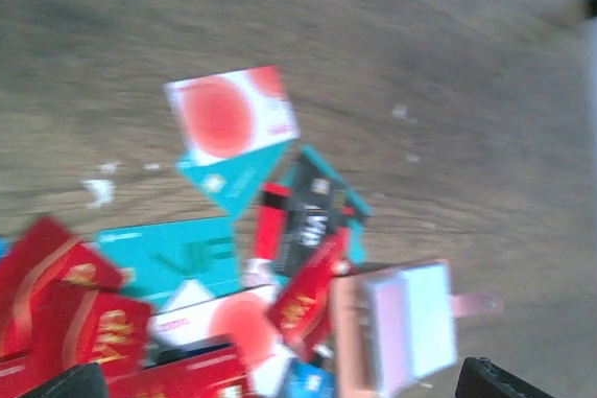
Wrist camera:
[request] Where in the image do you see any cards, and how far from the camera (in mm)?
[reply] x=182, y=391, 233 millimetres
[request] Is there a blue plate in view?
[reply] No.
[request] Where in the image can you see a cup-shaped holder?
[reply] The camera can't see the cup-shaped holder from here.
